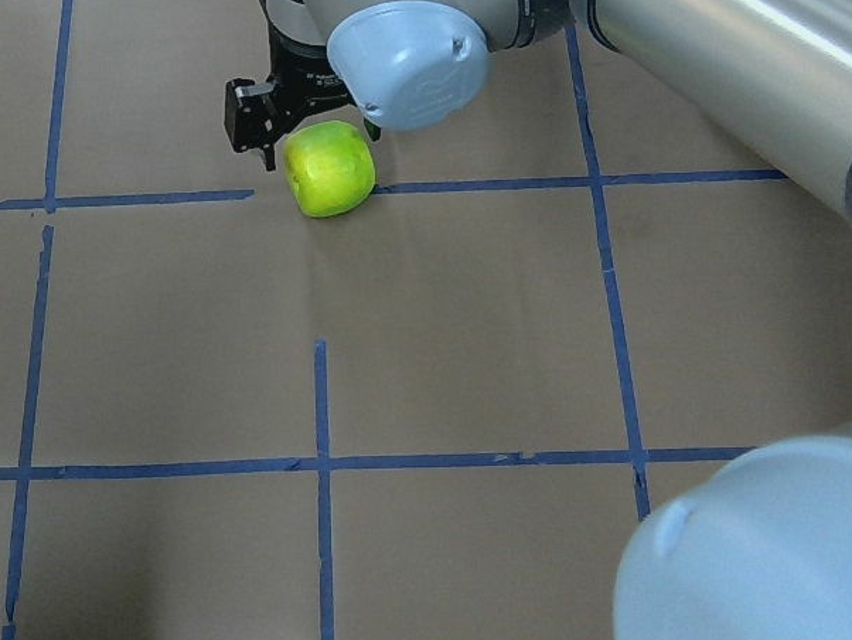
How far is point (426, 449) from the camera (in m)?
0.786
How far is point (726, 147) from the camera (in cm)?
87.7
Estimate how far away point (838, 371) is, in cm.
79.7
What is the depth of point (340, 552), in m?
0.759
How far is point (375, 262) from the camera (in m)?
0.855
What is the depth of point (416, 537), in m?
0.760
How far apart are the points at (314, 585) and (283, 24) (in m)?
0.417
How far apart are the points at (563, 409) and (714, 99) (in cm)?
42.2
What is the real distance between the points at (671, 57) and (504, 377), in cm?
40.9
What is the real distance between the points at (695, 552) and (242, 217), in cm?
66.8
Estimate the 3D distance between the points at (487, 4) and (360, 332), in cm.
37.9
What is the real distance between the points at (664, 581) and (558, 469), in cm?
56.0
